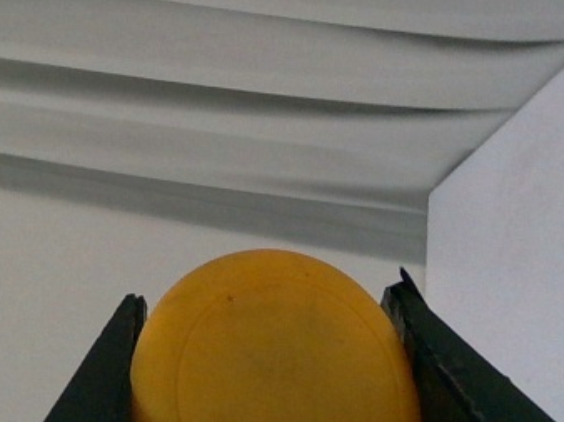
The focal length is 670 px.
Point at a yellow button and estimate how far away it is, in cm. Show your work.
Location: (277, 414)
Opposite edges: (134, 398), (416, 398)
Size in pixels = 416 - 134 = 282 px
Real size ≈ 3.5 cm
Distance from the camera = focal length × real size / size in pixels = 670 × 3.5 / 282 = 8.3 cm
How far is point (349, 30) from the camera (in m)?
0.513
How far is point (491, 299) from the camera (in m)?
0.630
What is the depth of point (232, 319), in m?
0.081
